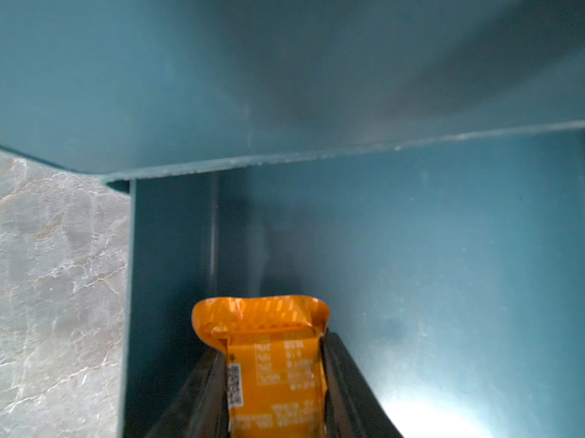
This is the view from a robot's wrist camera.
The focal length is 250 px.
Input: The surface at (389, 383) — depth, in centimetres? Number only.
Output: 11.7
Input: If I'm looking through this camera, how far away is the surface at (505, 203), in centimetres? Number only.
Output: 12.1
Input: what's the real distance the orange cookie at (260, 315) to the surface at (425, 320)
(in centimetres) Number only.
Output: 7.7
